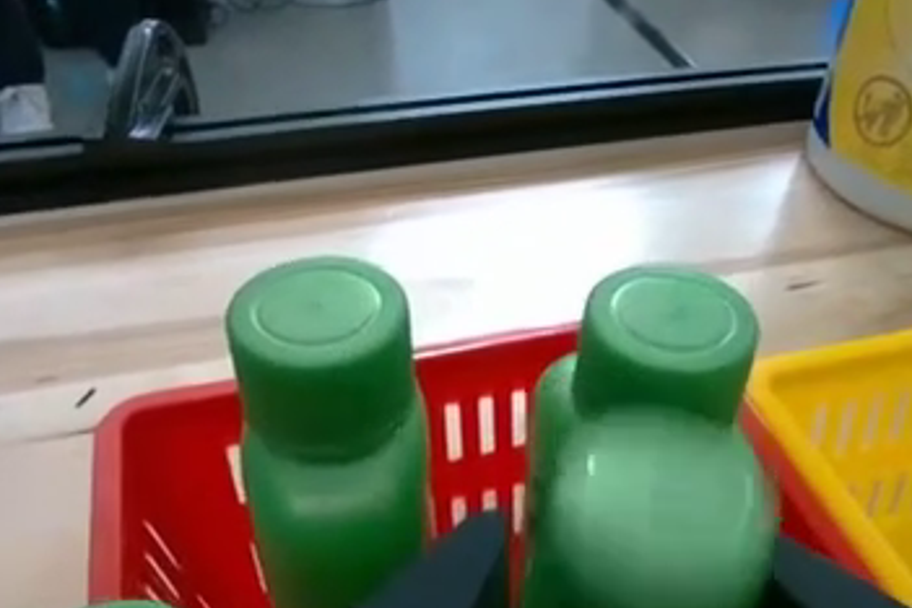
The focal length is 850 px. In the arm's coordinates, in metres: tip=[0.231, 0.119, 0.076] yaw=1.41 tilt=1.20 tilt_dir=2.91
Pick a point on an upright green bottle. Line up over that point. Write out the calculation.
Upright green bottle: pixel (635, 583)
Where the gripper would land: (608, 557)
Offset right in the picture ~ -0.004 m
Offset up in the picture ~ -0.021 m
Picture right, in the arm's axes = (cos(yaw), sin(yaw)) = (cos(1.41), sin(1.41)) = (0.160, 0.987)
Picture up, in the arm's axes = (-sin(yaw), cos(yaw)) = (-0.987, 0.160)
Move = offset right * picture right + offset up * picture up = -0.004 * (0.160, 0.987) + (-0.021) * (-0.987, 0.160) = (0.020, -0.007) m
Goal = tip + move = (0.231, 0.119) + (0.020, -0.007) = (0.251, 0.112) m
Length of the move = sqrt(0.020**2 + (-0.007)**2) = 0.021 m
Lined up before the move (within 0.02 m)? 0.021 >= 0.02, so no
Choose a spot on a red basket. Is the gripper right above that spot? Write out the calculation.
Red basket: pixel (162, 497)
Where the gripper would land: (608, 557)
Offset right in the picture ~ -0.073 m
Offset up in the picture ~ 0.035 m
Picture right, in the arm's axes = (cos(yaw), sin(yaw)) = (cos(1.41), sin(1.41)) = (0.160, 0.987)
Picture up, in the arm's axes = (-sin(yaw), cos(yaw)) = (-0.987, 0.160)
Move = offset right * picture right + offset up * picture up = -0.073 * (0.160, 0.987) + 0.035 * (-0.987, 0.160) = (-0.046, -0.066) m
Goal = tip + move = (0.231, 0.119) + (-0.046, -0.066) = (0.185, 0.053) m
Length of the move = sqrt((-0.046)**2 + (-0.066)**2) = 0.080 m
Lined up (within 0.02 m)? 0.080 >= 0.02, so no
